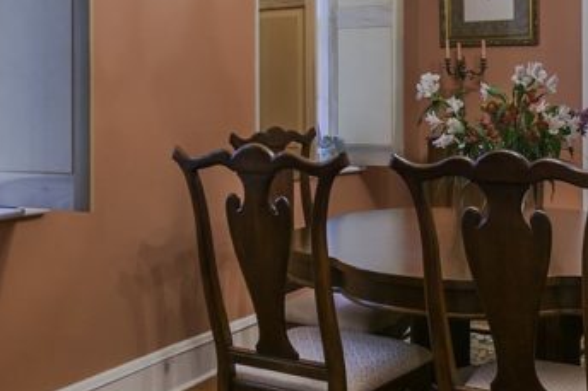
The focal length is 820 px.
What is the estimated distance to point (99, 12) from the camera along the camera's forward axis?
2867 mm

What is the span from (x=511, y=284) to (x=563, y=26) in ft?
10.8

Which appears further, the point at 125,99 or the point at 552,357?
the point at 125,99

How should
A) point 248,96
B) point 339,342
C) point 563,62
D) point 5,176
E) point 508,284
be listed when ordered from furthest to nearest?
point 563,62, point 248,96, point 5,176, point 339,342, point 508,284

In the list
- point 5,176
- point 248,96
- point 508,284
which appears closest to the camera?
point 508,284

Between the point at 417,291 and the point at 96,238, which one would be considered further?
the point at 96,238

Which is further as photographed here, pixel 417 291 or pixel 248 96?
pixel 248 96

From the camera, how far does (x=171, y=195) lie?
128 inches

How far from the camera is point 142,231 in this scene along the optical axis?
123 inches

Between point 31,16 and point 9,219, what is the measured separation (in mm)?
615

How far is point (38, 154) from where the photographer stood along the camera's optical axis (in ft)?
8.37

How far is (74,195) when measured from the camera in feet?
8.20

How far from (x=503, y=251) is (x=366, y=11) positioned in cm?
258

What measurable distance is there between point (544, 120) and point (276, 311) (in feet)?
3.60

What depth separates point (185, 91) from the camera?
327 cm

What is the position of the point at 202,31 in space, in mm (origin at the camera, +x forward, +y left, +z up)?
(3339, 366, 665)

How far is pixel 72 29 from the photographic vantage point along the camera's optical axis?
244 cm

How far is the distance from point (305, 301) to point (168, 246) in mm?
718

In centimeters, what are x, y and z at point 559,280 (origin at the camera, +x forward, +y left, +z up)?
(190, -62, -20)

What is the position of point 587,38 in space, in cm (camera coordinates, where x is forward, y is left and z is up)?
(452, -168, 89)

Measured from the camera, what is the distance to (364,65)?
4.10 m

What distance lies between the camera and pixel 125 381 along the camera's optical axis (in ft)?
10.1

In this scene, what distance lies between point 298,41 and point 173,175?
0.79m
